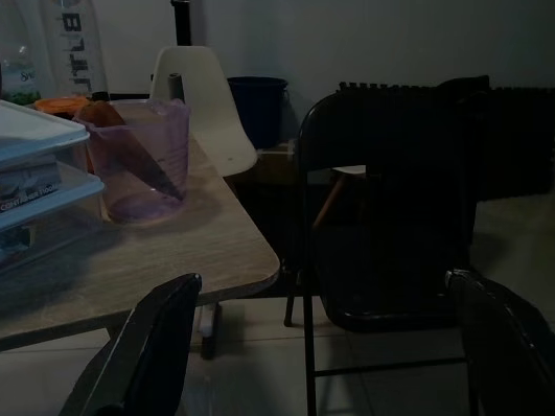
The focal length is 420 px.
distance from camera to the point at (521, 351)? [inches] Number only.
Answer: 3.0
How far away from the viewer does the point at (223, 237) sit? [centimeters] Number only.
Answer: 39.8
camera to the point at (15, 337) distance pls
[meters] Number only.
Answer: 0.282
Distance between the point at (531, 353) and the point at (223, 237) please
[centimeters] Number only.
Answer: 33.8
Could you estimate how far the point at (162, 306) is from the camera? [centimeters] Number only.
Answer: 8.8
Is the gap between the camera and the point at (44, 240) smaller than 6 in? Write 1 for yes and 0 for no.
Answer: 0
